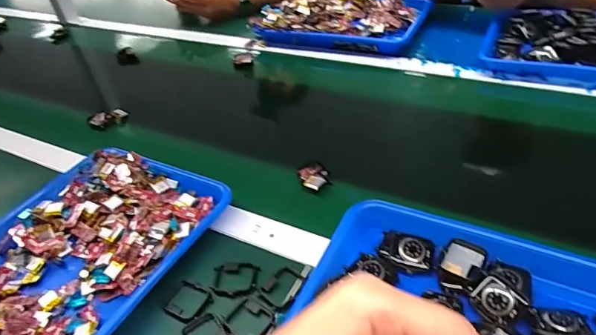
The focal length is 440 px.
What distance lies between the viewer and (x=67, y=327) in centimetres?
43.5

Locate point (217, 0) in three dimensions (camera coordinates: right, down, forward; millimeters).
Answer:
(-188, -394, 1024)

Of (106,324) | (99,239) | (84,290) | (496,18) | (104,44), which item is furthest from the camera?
(104,44)

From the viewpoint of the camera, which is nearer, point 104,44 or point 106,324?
point 106,324

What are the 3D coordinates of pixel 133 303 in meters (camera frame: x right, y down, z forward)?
(-0.158, 0.131, 0.428)

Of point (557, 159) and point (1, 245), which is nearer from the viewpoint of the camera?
point (1, 245)

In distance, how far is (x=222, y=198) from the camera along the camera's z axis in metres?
0.514

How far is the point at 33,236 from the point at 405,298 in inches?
19.71

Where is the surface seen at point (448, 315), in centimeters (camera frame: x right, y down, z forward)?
(5.9, 5.8, 17.1)

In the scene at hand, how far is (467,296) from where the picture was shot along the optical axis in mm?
379

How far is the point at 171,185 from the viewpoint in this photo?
0.565m

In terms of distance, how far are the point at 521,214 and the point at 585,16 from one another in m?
0.495

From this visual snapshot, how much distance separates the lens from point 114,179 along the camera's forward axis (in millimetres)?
565

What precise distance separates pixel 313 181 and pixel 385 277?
0.566 feet

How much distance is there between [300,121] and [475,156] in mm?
810

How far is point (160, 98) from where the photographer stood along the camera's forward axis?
1732 millimetres

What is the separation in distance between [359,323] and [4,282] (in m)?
0.475

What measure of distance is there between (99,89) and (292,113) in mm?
720

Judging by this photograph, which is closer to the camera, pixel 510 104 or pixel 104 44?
pixel 510 104

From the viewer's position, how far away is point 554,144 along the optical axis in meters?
1.007

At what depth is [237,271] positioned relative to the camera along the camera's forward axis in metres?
0.460

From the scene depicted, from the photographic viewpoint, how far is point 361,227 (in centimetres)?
44.0

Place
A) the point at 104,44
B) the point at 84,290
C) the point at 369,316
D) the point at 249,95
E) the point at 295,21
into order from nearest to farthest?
the point at 369,316
the point at 84,290
the point at 295,21
the point at 104,44
the point at 249,95
